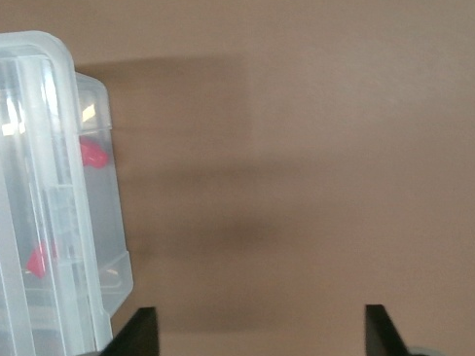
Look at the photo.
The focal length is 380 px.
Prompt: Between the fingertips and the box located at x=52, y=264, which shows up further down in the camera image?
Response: The fingertips.

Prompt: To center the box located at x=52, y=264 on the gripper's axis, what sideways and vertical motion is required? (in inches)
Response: Left by 9.7 in; down by 2.5 in.

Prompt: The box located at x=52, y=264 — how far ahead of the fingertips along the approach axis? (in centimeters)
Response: 24.4 cm.

